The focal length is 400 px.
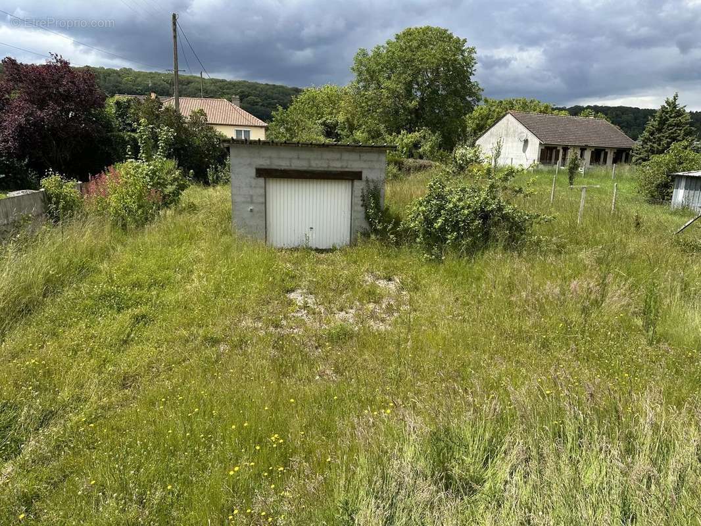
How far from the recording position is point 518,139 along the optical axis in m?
37.8

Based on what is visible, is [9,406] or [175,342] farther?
[175,342]

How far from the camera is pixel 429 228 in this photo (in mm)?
9625

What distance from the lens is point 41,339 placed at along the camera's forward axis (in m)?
5.42

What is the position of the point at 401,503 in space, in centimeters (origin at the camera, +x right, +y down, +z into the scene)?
(32, 151, 251)

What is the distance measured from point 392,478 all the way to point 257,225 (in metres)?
8.65

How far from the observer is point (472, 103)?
39.2m

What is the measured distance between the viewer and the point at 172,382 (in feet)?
14.9

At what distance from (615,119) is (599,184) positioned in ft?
220

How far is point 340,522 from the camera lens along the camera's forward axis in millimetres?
2512

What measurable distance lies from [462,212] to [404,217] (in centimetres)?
233

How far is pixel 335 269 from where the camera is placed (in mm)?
8867

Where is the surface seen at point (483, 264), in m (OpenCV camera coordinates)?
(2.77, 0.03, 8.35)

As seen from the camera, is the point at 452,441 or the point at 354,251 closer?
the point at 452,441

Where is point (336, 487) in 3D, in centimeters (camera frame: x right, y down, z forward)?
(-10, 157, 281)

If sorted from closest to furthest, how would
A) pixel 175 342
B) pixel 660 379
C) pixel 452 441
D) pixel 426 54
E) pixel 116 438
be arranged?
pixel 452 441 → pixel 116 438 → pixel 660 379 → pixel 175 342 → pixel 426 54

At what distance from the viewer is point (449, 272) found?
327 inches

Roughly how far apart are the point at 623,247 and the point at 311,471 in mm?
8795

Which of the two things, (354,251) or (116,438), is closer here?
(116,438)

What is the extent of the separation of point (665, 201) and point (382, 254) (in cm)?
1335

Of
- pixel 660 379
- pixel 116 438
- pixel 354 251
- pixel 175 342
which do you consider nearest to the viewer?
pixel 116 438

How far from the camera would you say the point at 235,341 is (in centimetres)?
559

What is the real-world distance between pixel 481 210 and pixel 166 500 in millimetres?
8343
